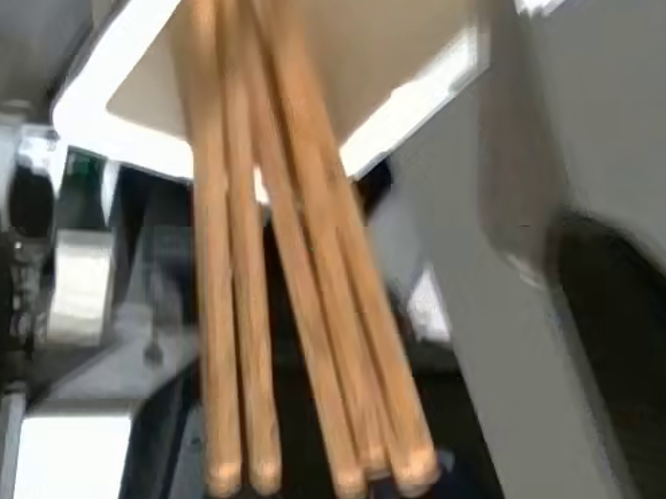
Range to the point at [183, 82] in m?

0.200 m

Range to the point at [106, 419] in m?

0.391 m

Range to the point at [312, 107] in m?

0.199 m

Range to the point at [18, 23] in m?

0.541 m

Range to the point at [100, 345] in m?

0.424 m

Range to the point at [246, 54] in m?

0.203 m

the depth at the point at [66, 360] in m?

0.401 m

